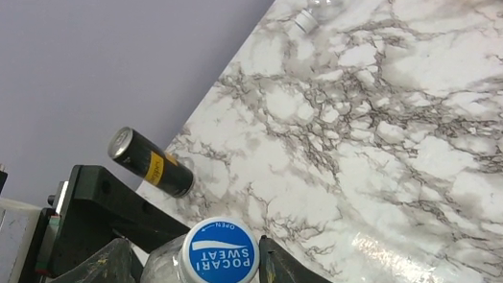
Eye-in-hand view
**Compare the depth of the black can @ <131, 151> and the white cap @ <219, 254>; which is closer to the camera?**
The white cap

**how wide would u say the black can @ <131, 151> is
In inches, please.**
~2.1 inches

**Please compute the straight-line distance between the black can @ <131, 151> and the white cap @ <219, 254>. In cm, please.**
~43.2 centimeters

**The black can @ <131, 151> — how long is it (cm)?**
~15.0 centimeters

